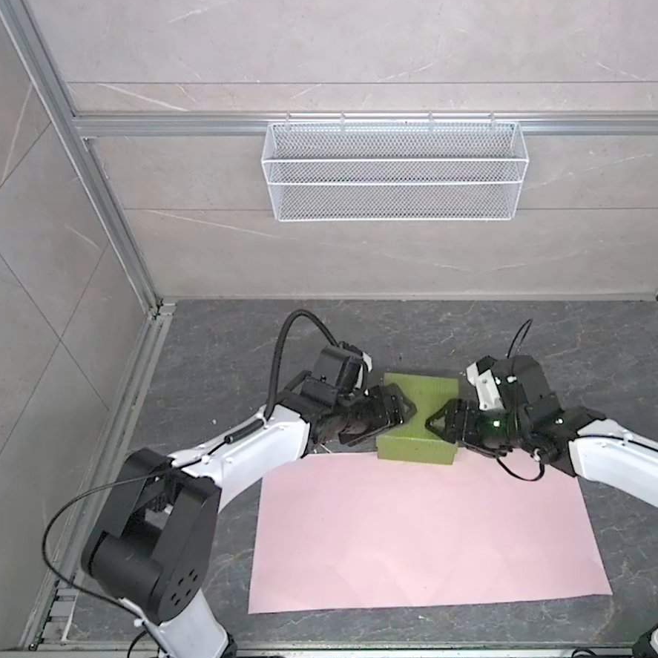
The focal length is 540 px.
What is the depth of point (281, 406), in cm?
65.9
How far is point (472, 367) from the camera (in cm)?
85.9
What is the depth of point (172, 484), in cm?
50.3
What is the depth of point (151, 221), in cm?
110.8
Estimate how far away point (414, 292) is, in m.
1.26
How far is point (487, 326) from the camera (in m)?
1.19
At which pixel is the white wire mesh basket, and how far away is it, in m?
(438, 177), 0.954 m
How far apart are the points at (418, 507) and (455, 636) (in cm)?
20.0
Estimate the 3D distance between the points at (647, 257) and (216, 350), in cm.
95.6
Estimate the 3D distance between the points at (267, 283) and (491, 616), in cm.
81.5
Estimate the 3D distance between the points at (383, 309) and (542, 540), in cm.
57.5
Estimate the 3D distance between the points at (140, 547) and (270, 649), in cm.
42.3
